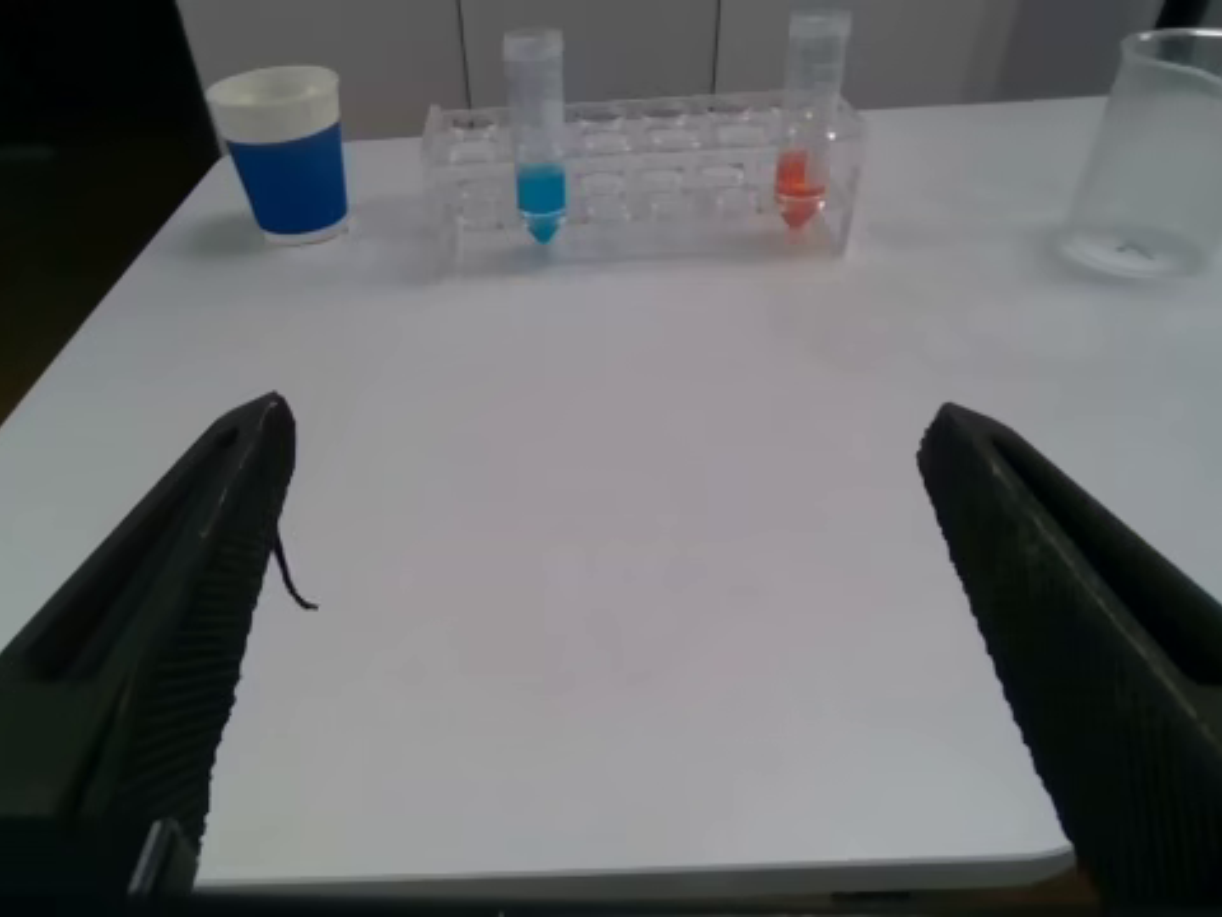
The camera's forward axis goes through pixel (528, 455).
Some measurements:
(1) Express the location of the cup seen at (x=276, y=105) relative to the camera as a 3D vector in cm, with the axes being x forward, y left, z up.
Solution: (46.0, 14.2, 19.6)
(2) Can you work out the 3D position of the blue-pigment test tube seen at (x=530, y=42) relative to the camera? Please use x forward, y left, z up and give the numbers in cm.
Solution: (42.1, 0.0, 21.3)
